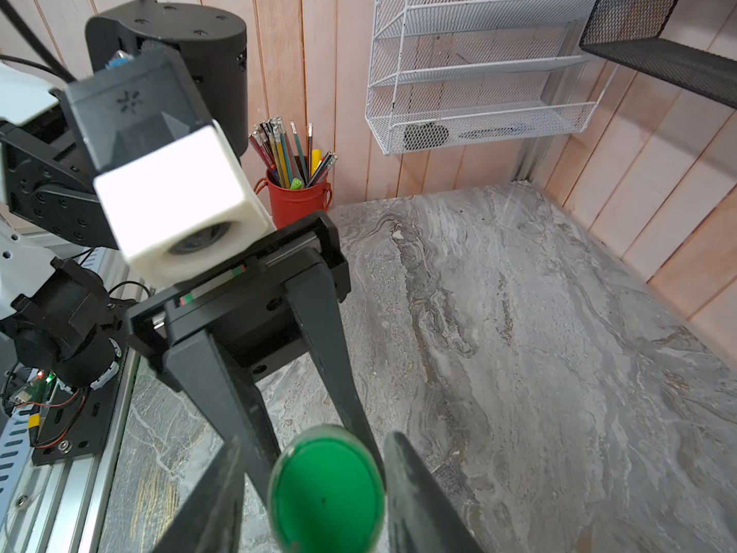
delta to the lid located at (328, 497) (gripper frame): right 2 mm / down 6 mm / back 7 mm
